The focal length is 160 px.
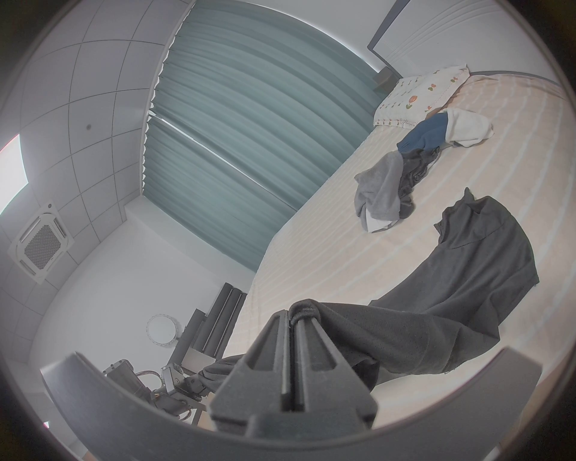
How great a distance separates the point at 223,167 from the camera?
5.782ft

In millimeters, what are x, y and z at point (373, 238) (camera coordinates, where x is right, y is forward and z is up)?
(264, 442, -25)

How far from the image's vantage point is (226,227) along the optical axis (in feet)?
7.807

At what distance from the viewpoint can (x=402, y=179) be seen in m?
0.385

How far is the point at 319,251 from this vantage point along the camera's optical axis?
690 mm

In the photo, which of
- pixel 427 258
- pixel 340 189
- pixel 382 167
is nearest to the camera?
pixel 427 258

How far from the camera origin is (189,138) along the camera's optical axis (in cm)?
158.2

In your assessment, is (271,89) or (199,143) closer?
(271,89)

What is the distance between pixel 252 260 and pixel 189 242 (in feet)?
3.966

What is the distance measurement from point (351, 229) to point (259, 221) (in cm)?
172.3

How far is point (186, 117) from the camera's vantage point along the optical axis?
4.655 ft

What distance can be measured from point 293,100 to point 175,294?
3181 millimetres

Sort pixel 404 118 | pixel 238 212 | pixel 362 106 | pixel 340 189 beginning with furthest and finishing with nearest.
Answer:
pixel 238 212 > pixel 362 106 > pixel 340 189 > pixel 404 118

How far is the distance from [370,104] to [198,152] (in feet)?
6.626

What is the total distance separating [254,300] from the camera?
1036mm

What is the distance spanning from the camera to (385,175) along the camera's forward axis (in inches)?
15.30

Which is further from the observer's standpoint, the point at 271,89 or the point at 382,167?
the point at 271,89

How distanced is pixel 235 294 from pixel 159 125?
2895 millimetres

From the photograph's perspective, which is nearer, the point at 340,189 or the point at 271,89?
the point at 340,189

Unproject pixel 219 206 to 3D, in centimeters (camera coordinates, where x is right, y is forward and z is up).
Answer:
(-100.1, 215.0, 36.1)

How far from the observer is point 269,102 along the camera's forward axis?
1247 millimetres

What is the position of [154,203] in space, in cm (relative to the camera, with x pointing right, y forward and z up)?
(-256.9, 241.8, 53.6)

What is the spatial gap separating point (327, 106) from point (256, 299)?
174.7 cm
